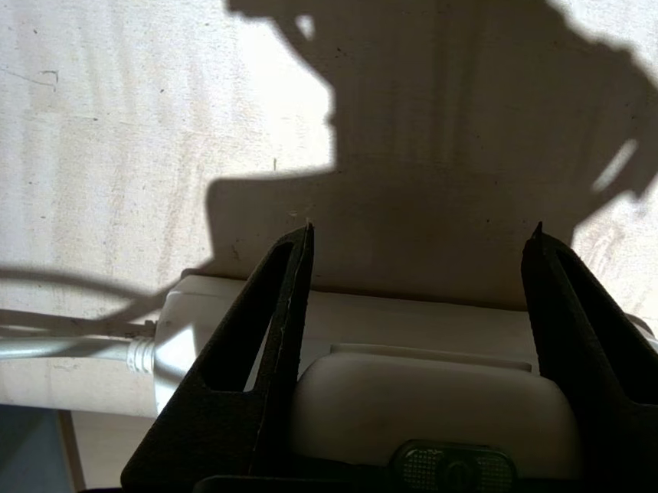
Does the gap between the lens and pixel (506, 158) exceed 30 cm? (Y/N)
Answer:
N
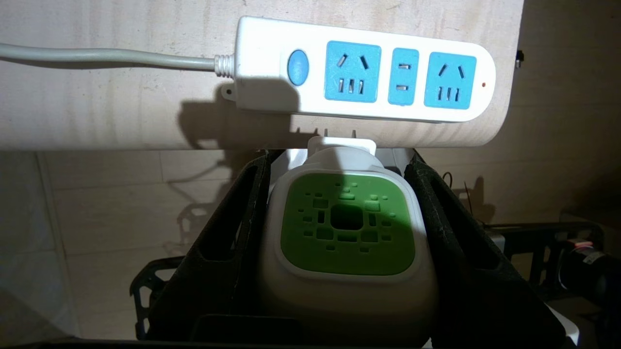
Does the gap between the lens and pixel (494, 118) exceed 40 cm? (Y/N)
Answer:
N
